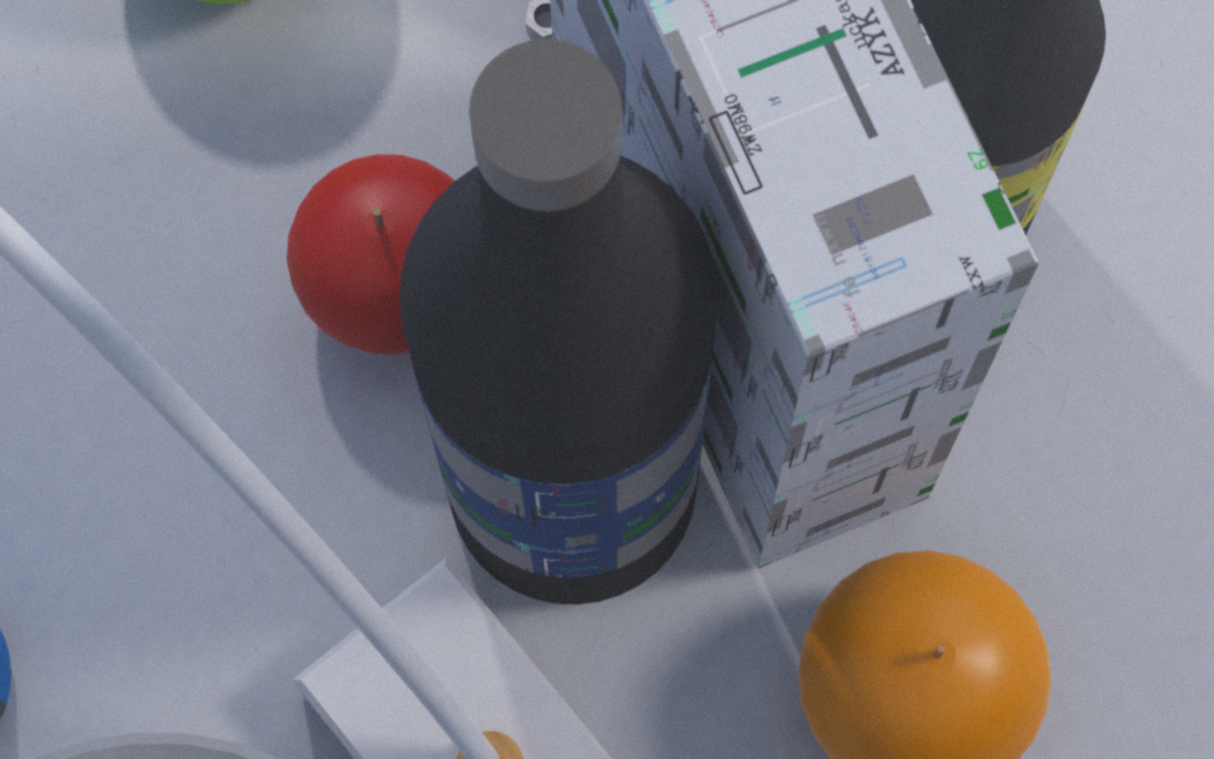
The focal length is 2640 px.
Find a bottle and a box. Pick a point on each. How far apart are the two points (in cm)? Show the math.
Bottle: at (561, 336), depth ≈ 58.7 cm
Box: at (820, 243), depth ≈ 59.2 cm
Offset across the image ≈ 6.2 cm
Depth offset = 59.2 − 58.7 = 0.5 cm
Total distance = √(offset across the image² + depth offset²) = √(6.2² + 0.5²) = 6.2 cm
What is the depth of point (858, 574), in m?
0.75
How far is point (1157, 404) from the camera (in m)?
0.81
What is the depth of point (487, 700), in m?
0.76
